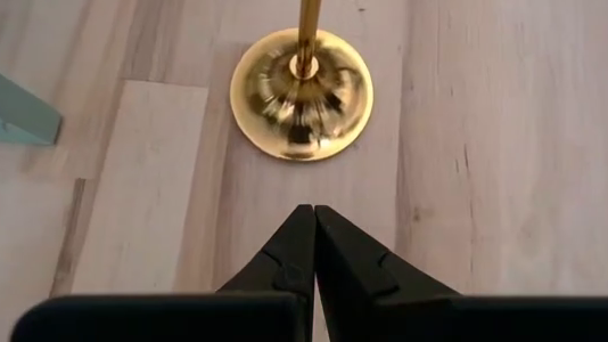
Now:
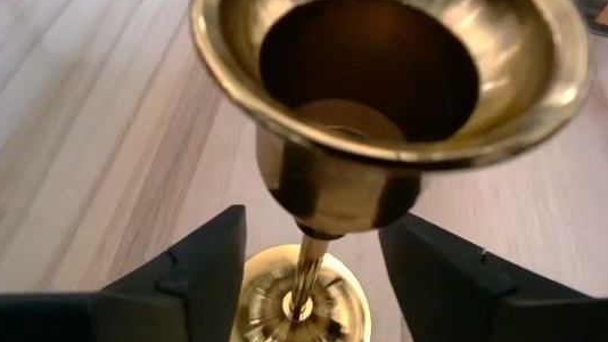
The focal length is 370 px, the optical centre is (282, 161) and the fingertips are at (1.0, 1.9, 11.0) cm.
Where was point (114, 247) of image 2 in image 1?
[123, 41]
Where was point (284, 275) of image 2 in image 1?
[283, 52]
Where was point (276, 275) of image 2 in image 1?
[274, 54]
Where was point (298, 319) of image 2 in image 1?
[305, 77]
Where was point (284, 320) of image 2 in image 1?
[293, 81]
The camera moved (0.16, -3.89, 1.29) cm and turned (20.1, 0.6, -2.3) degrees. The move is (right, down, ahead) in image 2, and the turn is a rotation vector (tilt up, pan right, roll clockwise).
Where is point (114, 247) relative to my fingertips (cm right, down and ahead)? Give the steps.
Same point in image 1: (123, 41)
Lens distortion: small
With the camera's turn undone = (123, 41) rotated by (-20.1, -0.6, 2.3) degrees = (129, 169)
Shift in y = 169 - 247 = -78 px
Pixels from centre = 169 - 161 = 8 px
Depth = (focal length * move down - pixels from centre * move ahead) / shift = (370 * (-3.89) - 8 * 1.29) / (-78) = (-1439.3 - 10.32) / (-78) = -1449.62 / (-78) = 18.6 cm
Right of the camera = (x - centre x) * depth / focal length = (114 - 282) * 18.6 / 370 = -8.4 cm
Down from the camera = (y - centre y) * depth / focal length = (247 - 161) * 18.6 / 370 = 4.3 cm
From the fingertips = (right, down, depth) - fingertips = (-8.4, 4.3, 18.6) - (1.0, 1.9, 11.0) = (-9.4, 2.4, 7.6) cm
Between the fingers? no
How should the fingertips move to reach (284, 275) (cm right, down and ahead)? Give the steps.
Same point in image 1: (283, 52)
Lens distortion: small
With the camera's turn undone = (283, 52) rotated by (-20.1, -0.6, 2.3) degrees = (281, 185)
Shift in y = 185 - 275 = -90 px
Pixels from centre = 185 - 161 = 24 px
Depth = (focal length * move down - pixels from centre * move ahead) / shift = (370 * (-3.89) - 24 * 1.29) / (-90) = (-1439.3 - 30.96) / (-90) = -1470.26 / (-90) = 16.3 cm
Right of the camera = (x - centre x) * depth / focal length = (284 - 282) * 16.3 / 370 = 0.1 cm
Down from the camera = (y - centre y) * depth / focal length = (275 - 161) * 16.3 / 370 = 5.0 cm
From the fingertips = (right, down, depth) - fingertips = (0.1, 5.0, 16.3) - (1.0, 1.9, 11.0) = (-0.9, 3.1, 5.3) cm
Between the fingers? no
